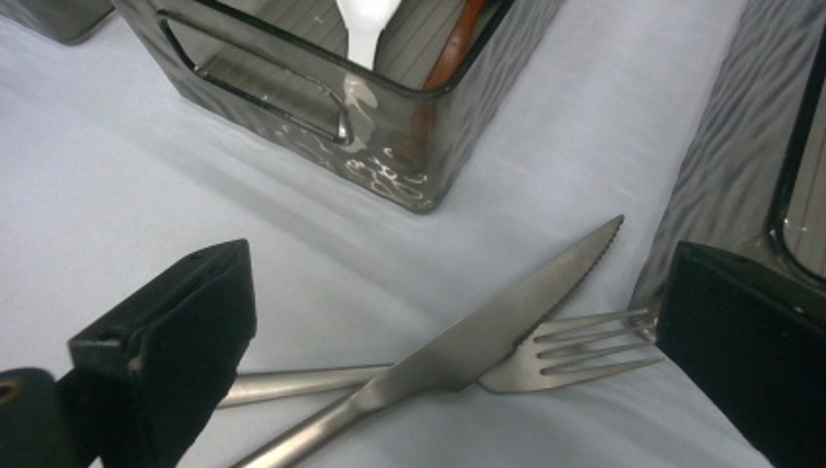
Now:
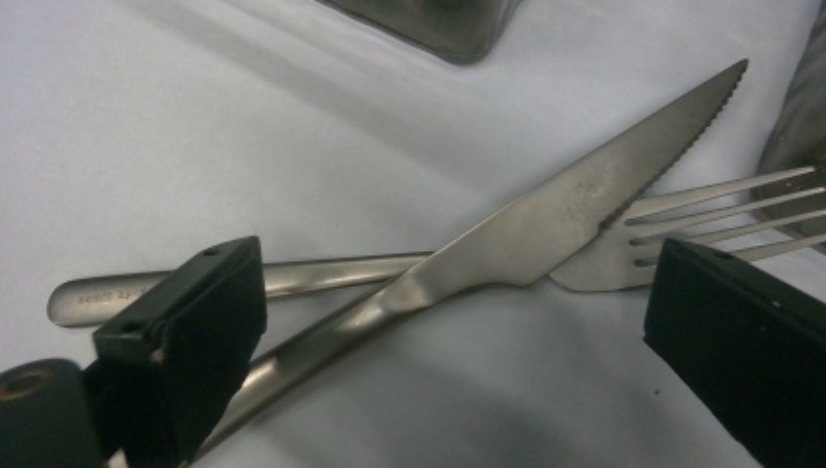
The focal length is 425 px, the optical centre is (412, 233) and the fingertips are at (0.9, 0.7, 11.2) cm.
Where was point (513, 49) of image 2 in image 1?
[458, 201]
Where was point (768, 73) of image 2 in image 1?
[646, 218]
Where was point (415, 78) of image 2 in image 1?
[385, 224]
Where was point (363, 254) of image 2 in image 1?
[341, 365]
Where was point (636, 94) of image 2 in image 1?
[548, 236]
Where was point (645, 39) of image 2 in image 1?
[556, 192]
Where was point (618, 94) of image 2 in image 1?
[535, 236]
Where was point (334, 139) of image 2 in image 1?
[324, 272]
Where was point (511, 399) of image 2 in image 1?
out of view
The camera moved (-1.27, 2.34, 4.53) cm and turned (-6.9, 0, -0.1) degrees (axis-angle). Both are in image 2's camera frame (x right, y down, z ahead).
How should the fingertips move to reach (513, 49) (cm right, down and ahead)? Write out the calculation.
Same point in image 1: (458, 201)
Lens distortion: small
Corrected for the turn = (458, 201) rotated by (6.9, 0, 0.1) degrees = (459, 149)
Disparity in y = 149 − 49 = 100 px
Pixels from centre = 149 − 233 = -84 px
Depth = (focal length × move down − pixels from centre × move ahead) ÷ disparity = (425 × 2.34 − (-84) × 4.53) ÷ 100 = (994.5 − (-380.52)) ÷ 100 = 1375.02 ÷ 100 = 13.8 cm
Right of the camera = (x − centre x) × depth ÷ focal length = (513 − 412) × 13.8 ÷ 425 = 3.3 cm
Down from the camera = (y − centre y) × depth ÷ focal length = (49 − 233) × 13.8 ÷ 425 = -6.0 cm
Offset = (right, down, depth) − fingertips = (3.3, -6.0, 13.8) − (0.9, 0.7, 11.2) = (2.4, -6.7, 2.6) cm
Would the fingertips close on that exact spot? no
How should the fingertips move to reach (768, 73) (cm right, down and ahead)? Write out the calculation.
Same point in image 1: (646, 218)
Lens distortion: small
Corrected for the turn = (646, 218) rotated by (6.9, 0, 0.1) degrees = (649, 167)
Disparity in x = 649 − 768 = -119 px
Pixels from centre = 649 − 412 = 237 px
Depth = (focal length × move right − pixels from centre × move ahead) ÷ disparity = (425 × (-1.27) − 237 × 4.53) ÷ (-119) = (-539.75 − 1073.61) ÷ (-119) = -1613.36 ÷ (-119) = 13.6 cm
Right of the camera = (x − centre x) × depth ÷ focal length = (768 − 412) × 13.6 ÷ 425 = 11.4 cm
Down from the camera = (y − centre y) × depth ÷ focal length = (73 − 233) × 13.6 ÷ 425 = -5.1 cm
Offset = (right, down, depth) − fingertips = (11.4, -5.1, 13.6) − (0.9, 0.7, 11.2) = (10.5, -5.8, 2.4) cm
Would the fingertips close on that exact spot? no
